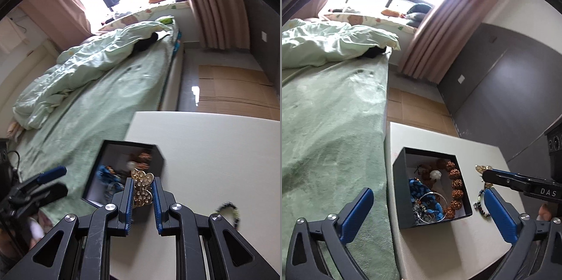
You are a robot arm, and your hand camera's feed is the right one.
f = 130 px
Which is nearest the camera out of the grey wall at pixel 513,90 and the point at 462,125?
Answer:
The grey wall at pixel 513,90 is closer.
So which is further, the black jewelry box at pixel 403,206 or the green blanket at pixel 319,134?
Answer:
The more distant is the green blanket.
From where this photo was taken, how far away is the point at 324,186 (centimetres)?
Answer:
I'd estimate 15.3 cm.
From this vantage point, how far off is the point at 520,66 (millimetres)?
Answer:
Looks like 685 mm.
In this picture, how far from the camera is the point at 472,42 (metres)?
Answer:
Roughly 1.178 m.
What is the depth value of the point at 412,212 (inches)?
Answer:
Looks like 5.4 in.
